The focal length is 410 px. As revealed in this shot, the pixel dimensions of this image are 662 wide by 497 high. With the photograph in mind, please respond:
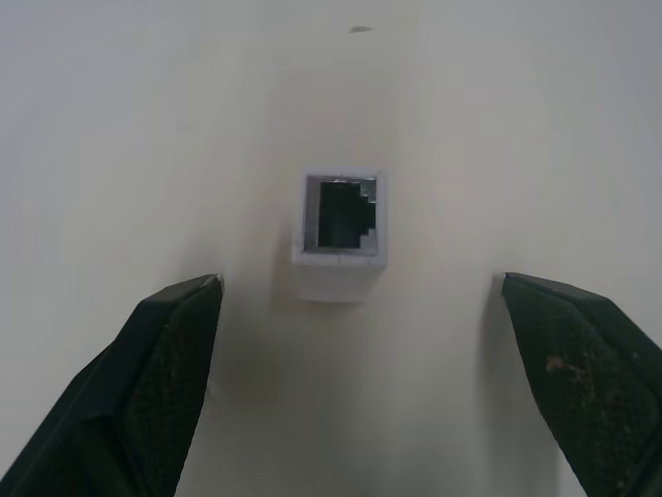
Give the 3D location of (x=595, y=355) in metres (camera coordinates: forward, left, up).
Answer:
(0.067, -0.044, -0.017)

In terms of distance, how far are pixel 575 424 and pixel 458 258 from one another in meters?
0.046

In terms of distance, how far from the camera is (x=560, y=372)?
76 mm

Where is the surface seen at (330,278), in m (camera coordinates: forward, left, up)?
(0.101, 0.000, -0.007)

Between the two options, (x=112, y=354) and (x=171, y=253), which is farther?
(x=171, y=253)

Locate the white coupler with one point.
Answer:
(341, 223)

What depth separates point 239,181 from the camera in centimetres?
11.3

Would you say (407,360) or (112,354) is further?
(407,360)

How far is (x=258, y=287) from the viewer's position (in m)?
0.105

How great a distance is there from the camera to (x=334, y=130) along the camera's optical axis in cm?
12.0

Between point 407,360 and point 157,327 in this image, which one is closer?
point 157,327

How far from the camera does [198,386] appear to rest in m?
0.081

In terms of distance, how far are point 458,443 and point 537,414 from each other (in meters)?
0.020

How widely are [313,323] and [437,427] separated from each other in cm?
3.8

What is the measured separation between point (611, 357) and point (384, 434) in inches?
2.01

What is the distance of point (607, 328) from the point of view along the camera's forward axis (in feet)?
0.217

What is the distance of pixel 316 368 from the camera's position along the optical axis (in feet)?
0.322

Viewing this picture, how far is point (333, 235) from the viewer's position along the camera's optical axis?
83 millimetres
